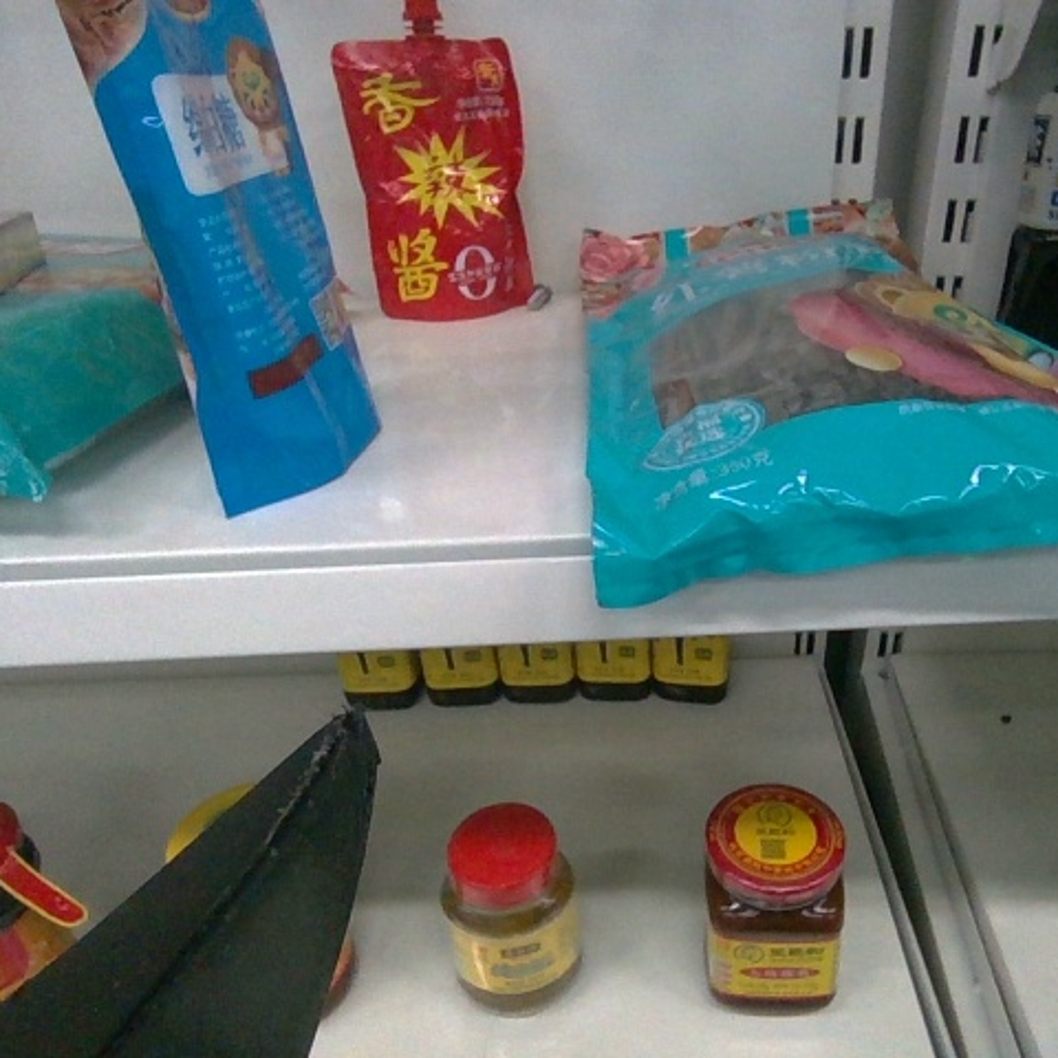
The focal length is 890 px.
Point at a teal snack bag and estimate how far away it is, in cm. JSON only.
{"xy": [184, 78], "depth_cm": 26.7}
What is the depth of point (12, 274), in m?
0.380
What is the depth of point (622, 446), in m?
0.321
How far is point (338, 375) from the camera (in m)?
0.350
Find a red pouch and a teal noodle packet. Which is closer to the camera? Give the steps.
Red pouch: pixel (428, 98), depth ≈ 49.0 cm
Teal noodle packet: pixel (805, 413), depth ≈ 29.2 cm
Depths: 29.2 < 49.0
Closer to the camera: teal noodle packet
